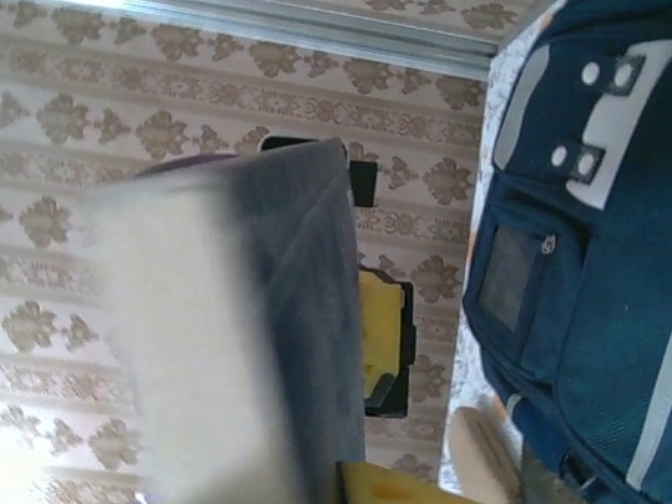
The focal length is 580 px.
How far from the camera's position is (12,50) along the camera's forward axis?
2.490 feet

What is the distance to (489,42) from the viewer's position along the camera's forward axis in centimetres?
82.8

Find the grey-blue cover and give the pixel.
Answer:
(294,317)

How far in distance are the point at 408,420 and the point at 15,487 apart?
1.770 ft

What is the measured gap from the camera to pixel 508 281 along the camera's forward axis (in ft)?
1.615

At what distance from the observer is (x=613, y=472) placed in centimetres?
31.9

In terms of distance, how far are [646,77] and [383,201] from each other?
479mm

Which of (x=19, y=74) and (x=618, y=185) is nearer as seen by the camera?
(x=618, y=185)

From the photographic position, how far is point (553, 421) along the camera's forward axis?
42.0 centimetres

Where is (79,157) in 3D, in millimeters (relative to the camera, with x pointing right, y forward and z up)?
(-349, 764, 128)

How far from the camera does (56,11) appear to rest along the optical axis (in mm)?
772

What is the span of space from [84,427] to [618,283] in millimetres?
676

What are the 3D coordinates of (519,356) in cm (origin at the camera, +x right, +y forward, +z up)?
(14.2, 45.6, -8.2)

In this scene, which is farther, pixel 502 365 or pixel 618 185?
pixel 502 365

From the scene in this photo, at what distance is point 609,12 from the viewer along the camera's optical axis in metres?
0.432

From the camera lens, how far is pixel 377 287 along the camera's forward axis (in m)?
0.216

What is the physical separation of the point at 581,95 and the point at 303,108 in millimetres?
456

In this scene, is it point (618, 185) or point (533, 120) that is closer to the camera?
point (618, 185)
